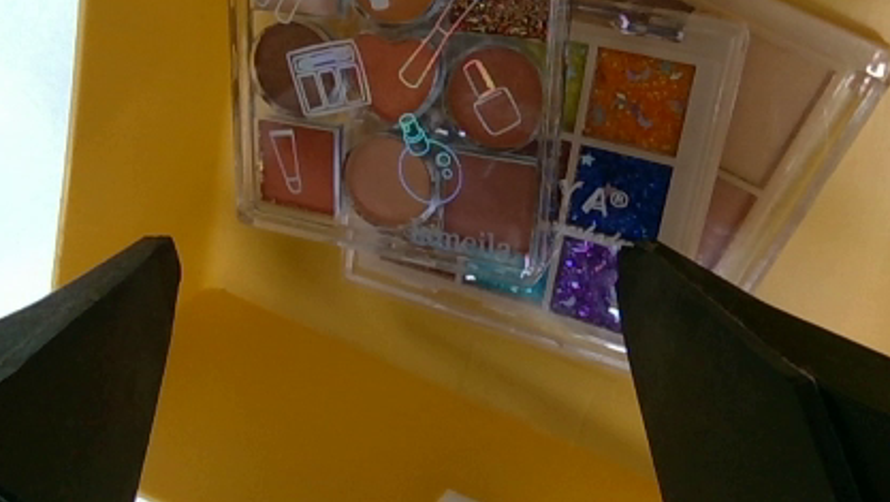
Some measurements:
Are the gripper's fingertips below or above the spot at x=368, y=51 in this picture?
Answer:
below
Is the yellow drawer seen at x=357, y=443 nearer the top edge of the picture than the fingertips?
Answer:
no
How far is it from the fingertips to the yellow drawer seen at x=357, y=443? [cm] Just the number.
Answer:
6.0
